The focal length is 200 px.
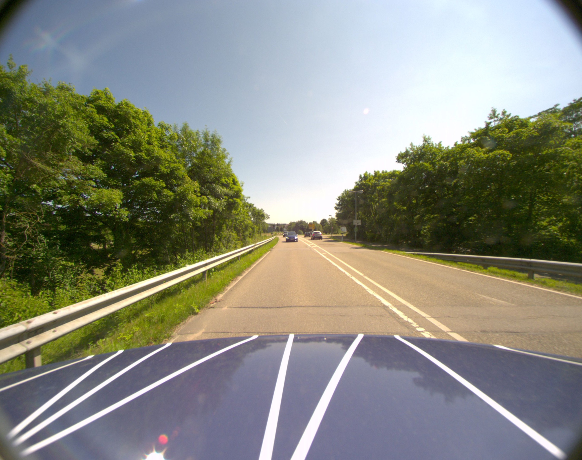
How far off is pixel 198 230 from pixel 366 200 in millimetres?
26080

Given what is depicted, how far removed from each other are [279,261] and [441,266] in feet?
24.3

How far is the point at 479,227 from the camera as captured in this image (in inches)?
556

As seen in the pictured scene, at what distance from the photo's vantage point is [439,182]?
1483 centimetres

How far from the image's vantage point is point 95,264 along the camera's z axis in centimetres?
1179

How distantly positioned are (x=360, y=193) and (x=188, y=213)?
81.6 feet

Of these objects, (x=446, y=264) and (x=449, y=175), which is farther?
(x=449, y=175)

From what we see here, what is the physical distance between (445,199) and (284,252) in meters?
12.9

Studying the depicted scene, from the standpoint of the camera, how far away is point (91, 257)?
11393 millimetres

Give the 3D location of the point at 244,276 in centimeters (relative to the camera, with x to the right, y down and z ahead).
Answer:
(-179, 165, 772)

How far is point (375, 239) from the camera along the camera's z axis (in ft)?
106

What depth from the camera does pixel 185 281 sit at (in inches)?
192

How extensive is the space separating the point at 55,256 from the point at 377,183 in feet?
102

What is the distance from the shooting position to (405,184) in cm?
1870

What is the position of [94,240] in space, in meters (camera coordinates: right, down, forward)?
(-13.35, 0.54, 13.82)

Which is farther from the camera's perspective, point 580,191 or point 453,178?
point 453,178

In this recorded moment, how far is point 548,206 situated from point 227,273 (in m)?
15.8

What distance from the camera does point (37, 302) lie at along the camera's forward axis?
16.2 feet

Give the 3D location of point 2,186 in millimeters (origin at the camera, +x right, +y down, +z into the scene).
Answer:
(-8048, -1259, 5671)

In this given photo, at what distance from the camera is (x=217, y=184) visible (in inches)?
621

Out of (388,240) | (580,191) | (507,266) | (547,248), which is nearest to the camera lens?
(507,266)

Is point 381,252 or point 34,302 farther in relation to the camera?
point 381,252

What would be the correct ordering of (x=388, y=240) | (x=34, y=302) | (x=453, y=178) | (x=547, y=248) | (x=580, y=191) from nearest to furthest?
(x=34, y=302) < (x=580, y=191) < (x=547, y=248) < (x=453, y=178) < (x=388, y=240)
